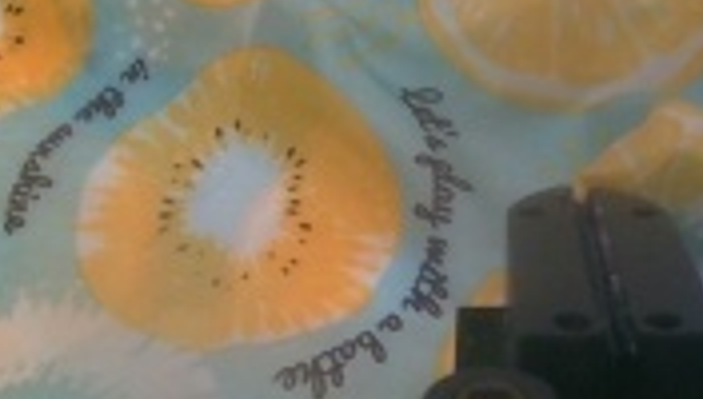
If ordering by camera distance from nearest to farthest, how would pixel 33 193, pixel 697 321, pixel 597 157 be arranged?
pixel 697 321, pixel 597 157, pixel 33 193

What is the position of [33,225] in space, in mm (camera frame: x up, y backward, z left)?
(-4, -130, 43)

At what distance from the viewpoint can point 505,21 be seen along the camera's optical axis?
0.13m

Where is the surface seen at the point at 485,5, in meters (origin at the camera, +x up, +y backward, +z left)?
(0.030, -0.134, -0.021)

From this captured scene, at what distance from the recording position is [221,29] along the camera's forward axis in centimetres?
14.3

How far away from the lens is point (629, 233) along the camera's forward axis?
8.7 centimetres

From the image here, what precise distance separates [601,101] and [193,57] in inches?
2.50

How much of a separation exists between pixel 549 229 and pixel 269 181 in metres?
0.05

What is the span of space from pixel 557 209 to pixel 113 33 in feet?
0.28

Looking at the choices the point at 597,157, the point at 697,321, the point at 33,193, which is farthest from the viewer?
the point at 33,193

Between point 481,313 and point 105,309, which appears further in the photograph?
point 105,309

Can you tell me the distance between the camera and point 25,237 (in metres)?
0.13

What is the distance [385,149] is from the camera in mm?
124

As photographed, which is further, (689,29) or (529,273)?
(689,29)

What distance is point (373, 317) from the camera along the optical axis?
0.11 meters

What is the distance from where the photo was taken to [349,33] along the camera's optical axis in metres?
0.14

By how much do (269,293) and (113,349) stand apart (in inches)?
0.80

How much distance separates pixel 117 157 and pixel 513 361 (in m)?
0.08

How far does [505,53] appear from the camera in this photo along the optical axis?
0.13m

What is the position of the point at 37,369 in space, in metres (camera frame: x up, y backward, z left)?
(-0.021, -0.118, 0.039)

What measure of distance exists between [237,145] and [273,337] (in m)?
0.03

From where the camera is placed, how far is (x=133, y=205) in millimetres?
129
